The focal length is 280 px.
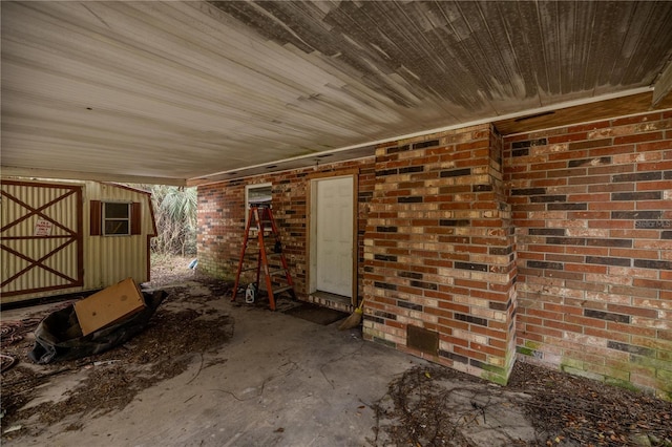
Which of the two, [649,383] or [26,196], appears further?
[26,196]

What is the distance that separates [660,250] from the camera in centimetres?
217

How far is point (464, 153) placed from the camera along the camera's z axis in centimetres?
266

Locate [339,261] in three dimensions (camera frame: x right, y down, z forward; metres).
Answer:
(0.06, 0.62, 4.58)

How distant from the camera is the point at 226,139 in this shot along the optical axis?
3.19 m

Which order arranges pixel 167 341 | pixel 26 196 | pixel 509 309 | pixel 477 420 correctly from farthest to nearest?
pixel 26 196 > pixel 167 341 > pixel 509 309 > pixel 477 420

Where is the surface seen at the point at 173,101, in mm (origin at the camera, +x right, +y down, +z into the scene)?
(-1231, -928, 2135)

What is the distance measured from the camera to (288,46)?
1451 mm

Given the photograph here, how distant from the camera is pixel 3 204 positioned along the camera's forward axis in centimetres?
482

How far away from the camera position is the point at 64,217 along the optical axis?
17.7 ft

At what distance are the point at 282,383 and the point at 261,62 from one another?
244 centimetres

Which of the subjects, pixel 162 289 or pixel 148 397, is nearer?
pixel 148 397

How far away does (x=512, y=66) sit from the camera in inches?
65.3

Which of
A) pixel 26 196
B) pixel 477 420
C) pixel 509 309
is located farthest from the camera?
pixel 26 196

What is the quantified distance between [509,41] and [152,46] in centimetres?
183

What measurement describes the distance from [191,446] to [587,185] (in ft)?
11.8

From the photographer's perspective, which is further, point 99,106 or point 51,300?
point 51,300

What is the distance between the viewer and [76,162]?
4371 mm

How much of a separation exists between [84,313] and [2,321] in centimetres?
217

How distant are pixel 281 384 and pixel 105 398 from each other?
4.58ft

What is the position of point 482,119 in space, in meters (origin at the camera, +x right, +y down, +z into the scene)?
(1.31, -0.93, 2.51)

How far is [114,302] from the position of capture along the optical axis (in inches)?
133

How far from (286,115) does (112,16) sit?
134cm
